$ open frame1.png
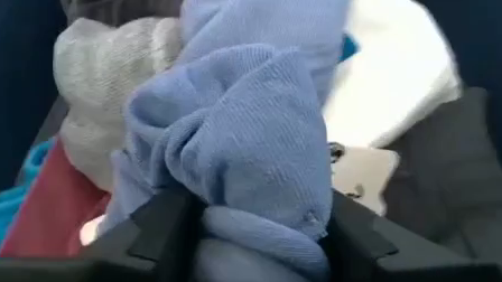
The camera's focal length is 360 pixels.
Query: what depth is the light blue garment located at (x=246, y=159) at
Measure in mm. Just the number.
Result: 68
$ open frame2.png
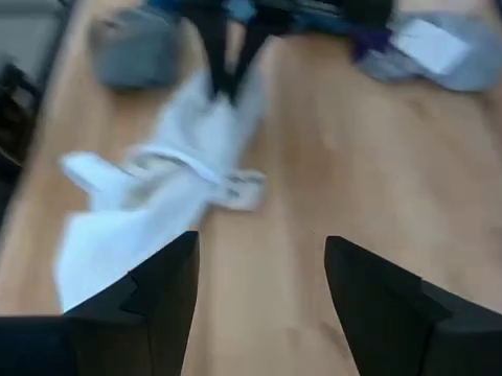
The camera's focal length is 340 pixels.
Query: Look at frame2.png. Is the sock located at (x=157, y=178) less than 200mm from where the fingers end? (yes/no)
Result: Yes
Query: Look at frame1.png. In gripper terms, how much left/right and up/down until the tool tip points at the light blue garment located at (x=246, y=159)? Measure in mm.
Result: 4 left, 25 up
